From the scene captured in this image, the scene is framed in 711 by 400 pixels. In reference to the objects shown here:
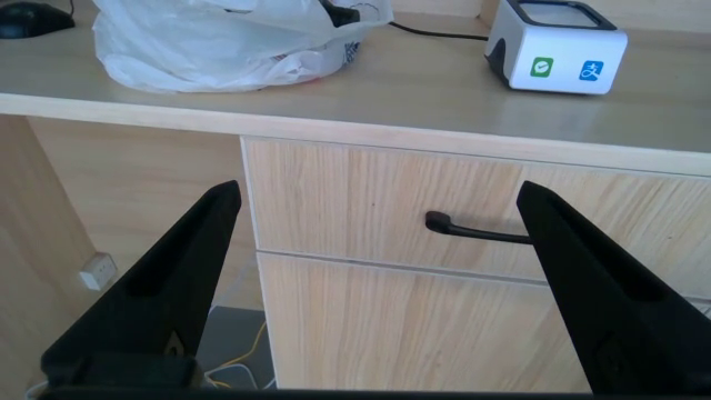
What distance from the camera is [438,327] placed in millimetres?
431

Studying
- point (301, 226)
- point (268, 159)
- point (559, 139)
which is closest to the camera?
point (559, 139)

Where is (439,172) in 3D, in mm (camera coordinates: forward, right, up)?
(299, 73, 28)

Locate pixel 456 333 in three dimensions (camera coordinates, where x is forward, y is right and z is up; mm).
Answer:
(435, 127, -153)

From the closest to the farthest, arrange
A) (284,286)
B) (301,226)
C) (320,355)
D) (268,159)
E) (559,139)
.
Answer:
(559,139), (268,159), (301,226), (284,286), (320,355)

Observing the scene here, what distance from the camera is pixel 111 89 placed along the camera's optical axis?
0.31 meters

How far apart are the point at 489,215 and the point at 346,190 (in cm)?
12.9

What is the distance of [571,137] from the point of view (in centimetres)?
27.5

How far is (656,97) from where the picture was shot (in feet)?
1.10

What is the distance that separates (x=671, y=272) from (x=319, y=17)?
0.41 m

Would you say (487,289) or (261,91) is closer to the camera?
(261,91)

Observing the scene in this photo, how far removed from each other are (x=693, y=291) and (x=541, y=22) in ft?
1.01

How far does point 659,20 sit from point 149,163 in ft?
3.41

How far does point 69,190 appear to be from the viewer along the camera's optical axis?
39.50 inches

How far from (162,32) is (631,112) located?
0.39 meters

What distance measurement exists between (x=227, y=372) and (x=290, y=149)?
3.187 ft

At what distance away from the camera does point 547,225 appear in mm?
114

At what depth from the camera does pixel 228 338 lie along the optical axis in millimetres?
1117

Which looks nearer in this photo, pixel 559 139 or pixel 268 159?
pixel 559 139

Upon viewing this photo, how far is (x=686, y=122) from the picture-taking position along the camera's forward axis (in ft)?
0.98

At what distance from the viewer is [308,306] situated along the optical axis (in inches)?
16.98

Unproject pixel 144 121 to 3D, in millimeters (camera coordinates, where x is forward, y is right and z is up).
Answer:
(300, -170, 70)

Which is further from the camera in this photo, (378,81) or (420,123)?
(378,81)
